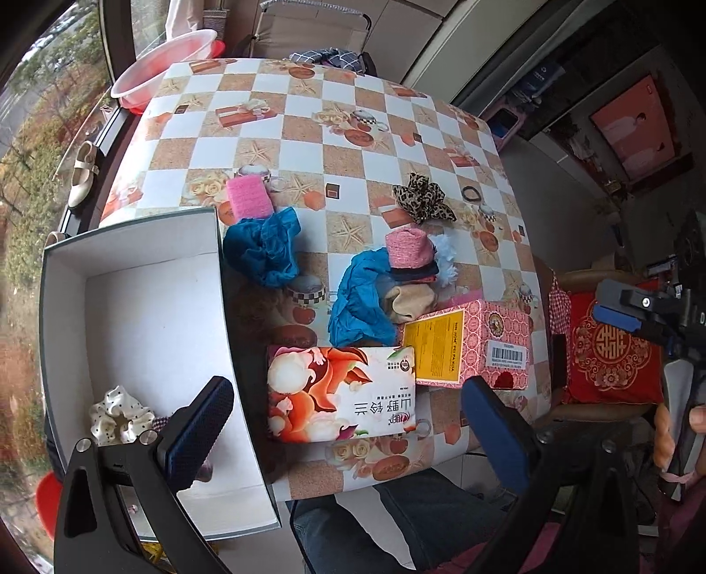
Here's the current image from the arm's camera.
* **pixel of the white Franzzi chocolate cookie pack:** Can't see any white Franzzi chocolate cookie pack
* **point (390,202) camera distance:** 0.39 m
* **range point (530,266) to point (518,370):** 0.38 m
* **pixel of the blue cloth:** (264,251)
